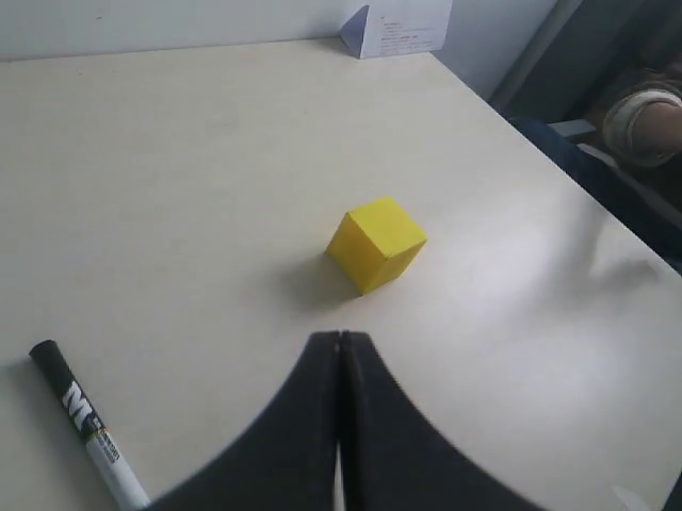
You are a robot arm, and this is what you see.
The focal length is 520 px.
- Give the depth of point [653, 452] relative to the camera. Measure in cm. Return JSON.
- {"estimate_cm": 48.3}
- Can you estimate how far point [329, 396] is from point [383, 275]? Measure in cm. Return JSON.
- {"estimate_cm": 38.4}
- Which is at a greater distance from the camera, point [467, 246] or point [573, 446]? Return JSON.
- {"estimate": "point [467, 246]"}
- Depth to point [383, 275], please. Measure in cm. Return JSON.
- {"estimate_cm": 47.0}
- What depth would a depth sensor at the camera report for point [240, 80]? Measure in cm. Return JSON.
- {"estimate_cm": 64.4}
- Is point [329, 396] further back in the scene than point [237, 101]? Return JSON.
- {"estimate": false}
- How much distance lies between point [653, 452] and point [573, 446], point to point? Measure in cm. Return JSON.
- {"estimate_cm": 8.9}
